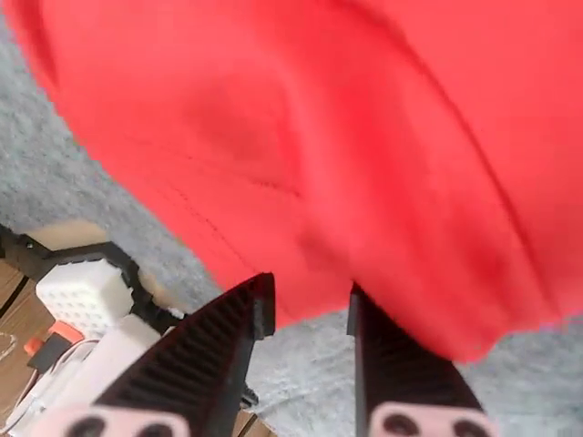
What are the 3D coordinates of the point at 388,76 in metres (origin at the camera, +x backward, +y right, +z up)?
(-0.083, 0.017, 0.029)

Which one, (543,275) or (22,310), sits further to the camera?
(22,310)

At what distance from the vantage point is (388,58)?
3.17 inches

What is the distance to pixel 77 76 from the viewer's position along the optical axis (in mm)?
117

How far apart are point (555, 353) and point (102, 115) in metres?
0.149

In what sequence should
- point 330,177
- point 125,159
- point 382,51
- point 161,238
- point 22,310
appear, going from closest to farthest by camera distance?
point 382,51
point 330,177
point 125,159
point 161,238
point 22,310

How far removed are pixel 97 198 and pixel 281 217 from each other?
3.21 inches

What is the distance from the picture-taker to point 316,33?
83 mm

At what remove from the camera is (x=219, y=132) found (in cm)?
11.0

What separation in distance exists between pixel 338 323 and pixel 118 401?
0.087 metres

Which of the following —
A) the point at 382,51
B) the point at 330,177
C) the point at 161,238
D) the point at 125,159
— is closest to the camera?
the point at 382,51

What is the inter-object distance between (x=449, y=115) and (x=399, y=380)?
0.055 metres

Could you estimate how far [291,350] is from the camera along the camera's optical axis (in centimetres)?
17.8

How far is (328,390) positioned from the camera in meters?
0.191

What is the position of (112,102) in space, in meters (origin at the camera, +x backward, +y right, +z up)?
(-0.119, -0.055, 0.034)

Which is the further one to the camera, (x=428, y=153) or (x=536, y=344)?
(x=536, y=344)

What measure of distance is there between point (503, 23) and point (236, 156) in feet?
0.230

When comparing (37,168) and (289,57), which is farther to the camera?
(37,168)

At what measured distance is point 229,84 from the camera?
9.8 cm

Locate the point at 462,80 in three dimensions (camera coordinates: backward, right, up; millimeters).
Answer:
(-78, 30, 26)

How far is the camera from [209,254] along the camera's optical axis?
150 mm

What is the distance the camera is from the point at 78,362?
0.197 metres

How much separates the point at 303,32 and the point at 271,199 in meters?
0.049
